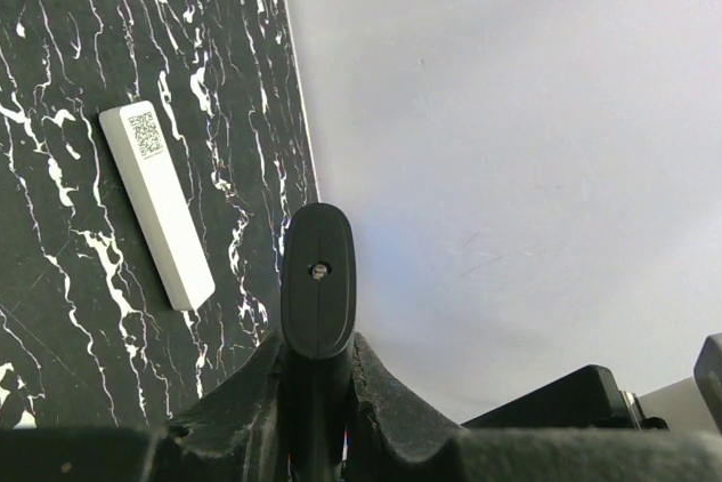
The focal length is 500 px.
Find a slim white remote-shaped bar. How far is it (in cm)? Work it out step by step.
Pixel: (130, 122)
Endpoints: (124, 107), (196, 308)
Apparent span = √((196 - 124)² + (308 - 107)²) = 214 px
Real span ≈ 14.7 cm
Distance = focal length · real span / apparent span = 500 · 14.7 / 214 = 34.3 cm
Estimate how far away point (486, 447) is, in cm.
3.4
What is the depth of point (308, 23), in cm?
68.3
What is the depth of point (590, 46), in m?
0.579
